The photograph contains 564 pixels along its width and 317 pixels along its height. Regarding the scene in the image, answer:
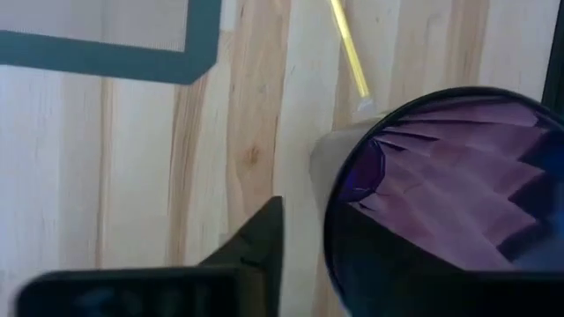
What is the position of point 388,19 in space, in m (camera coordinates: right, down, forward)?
(0.087, -0.118, 0.236)

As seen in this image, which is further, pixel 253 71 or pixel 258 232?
pixel 253 71

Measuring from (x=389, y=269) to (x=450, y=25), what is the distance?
25.7cm

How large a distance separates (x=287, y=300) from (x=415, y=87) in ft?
0.721

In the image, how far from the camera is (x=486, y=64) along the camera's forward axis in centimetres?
24.7

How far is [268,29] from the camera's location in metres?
0.229

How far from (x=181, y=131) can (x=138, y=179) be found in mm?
53

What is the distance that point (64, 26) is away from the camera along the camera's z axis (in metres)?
0.216

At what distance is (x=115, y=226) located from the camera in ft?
0.775

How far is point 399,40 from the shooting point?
9.41 inches

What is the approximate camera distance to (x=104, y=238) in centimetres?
23.6

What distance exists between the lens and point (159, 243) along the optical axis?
24.1 centimetres

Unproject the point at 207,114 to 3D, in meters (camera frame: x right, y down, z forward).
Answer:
(-0.063, -0.038, 0.233)

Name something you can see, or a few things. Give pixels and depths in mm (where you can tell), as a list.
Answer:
- purple cup (441, 202)
- yellow stick (351, 48): 235 mm

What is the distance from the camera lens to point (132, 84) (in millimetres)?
225

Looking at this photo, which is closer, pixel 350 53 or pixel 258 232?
pixel 258 232

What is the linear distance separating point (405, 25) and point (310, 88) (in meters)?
0.097
